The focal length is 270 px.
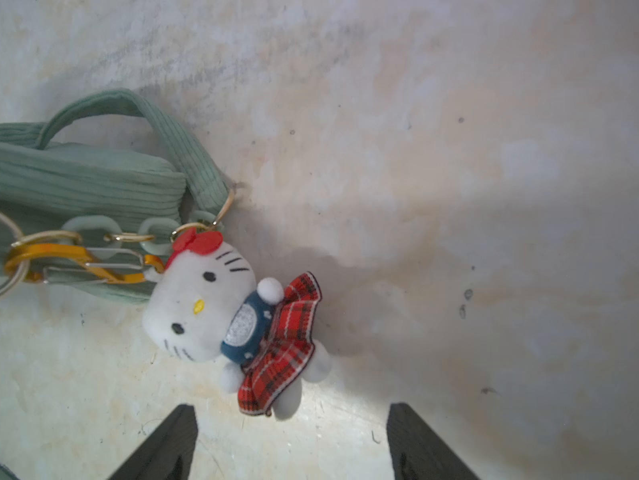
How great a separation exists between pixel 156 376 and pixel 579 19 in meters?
0.268

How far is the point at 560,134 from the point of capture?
11.1 centimetres

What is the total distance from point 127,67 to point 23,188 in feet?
0.472

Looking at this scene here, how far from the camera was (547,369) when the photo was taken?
4.17 inches

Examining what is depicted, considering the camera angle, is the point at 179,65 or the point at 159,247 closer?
the point at 159,247

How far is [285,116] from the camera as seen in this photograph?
15.0 cm

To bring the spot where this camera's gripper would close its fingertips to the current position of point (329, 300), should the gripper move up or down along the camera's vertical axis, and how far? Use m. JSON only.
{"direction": "up", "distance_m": 0.026}

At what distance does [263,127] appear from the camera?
155 mm

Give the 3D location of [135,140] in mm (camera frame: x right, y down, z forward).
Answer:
(-140, -70, 192)

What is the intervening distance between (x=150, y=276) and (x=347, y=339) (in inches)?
3.93

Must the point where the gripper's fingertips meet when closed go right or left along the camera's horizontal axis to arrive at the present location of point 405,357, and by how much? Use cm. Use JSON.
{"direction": "right", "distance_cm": 4.7}

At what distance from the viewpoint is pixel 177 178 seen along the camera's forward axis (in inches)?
5.77

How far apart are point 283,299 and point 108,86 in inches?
9.12

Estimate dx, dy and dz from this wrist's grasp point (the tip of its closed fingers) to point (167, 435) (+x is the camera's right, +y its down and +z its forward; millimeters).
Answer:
(-31, -6, -26)

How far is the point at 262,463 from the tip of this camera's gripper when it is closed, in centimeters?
8.0

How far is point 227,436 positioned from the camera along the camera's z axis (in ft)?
0.487

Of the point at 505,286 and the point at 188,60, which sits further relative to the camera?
the point at 188,60

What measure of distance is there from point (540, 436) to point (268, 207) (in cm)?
14.5

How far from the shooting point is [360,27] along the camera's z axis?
140 millimetres

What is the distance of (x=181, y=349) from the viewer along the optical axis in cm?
10.6

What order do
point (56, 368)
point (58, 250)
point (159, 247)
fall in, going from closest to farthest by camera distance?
point (58, 250) < point (159, 247) < point (56, 368)

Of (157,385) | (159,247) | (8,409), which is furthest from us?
(8,409)

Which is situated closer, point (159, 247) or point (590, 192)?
point (590, 192)

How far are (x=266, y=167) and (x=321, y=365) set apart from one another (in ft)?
0.332

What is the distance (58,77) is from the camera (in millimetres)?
236

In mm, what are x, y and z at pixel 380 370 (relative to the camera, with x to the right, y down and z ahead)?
(27, 56, 124)

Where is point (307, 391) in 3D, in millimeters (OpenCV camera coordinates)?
(-7, 72, 134)
